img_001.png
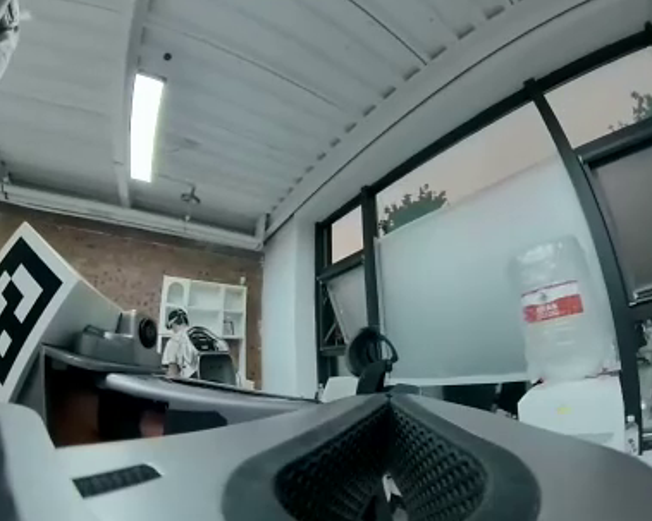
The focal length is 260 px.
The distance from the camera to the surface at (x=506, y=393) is 4.5 feet.
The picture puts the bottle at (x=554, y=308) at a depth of 1.8 feet.
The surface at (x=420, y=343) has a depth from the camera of 5.7 feet.
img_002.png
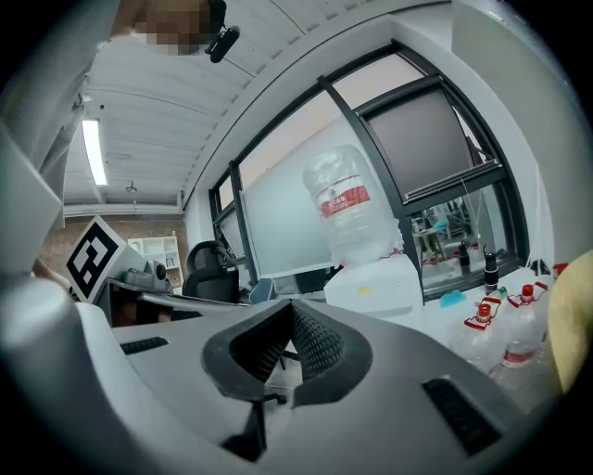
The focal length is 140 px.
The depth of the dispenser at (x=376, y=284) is 1.2 feet.
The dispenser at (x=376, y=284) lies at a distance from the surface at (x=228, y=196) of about 8.2 feet.
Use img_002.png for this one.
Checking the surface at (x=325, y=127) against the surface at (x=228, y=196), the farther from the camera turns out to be the surface at (x=228, y=196).
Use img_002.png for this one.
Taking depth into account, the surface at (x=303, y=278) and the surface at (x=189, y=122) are 8.3 feet apart.
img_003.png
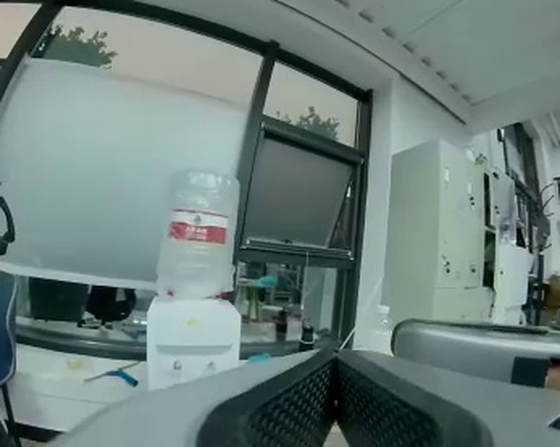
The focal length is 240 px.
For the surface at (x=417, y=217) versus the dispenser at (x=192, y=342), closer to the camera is the dispenser at (x=192, y=342).
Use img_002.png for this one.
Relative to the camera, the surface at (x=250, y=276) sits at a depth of 5.9 feet.
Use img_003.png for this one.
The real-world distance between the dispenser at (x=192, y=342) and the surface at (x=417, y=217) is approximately 4.3 feet.
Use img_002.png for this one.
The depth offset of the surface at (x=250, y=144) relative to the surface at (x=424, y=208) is 3.4 feet.
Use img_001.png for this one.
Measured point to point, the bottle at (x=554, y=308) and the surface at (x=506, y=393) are 4.1 feet apart.
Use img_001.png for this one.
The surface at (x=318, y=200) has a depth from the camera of 9.4 feet.
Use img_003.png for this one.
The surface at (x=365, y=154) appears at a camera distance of 6.1 feet.
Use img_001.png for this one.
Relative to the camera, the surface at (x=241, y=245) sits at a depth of 11.8 feet.
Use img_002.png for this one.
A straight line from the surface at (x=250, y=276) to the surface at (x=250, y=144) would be 6.0 feet long.
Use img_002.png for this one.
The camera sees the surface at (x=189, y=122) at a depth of 4.2 feet.
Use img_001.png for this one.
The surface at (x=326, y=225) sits 10.6 feet from the camera.
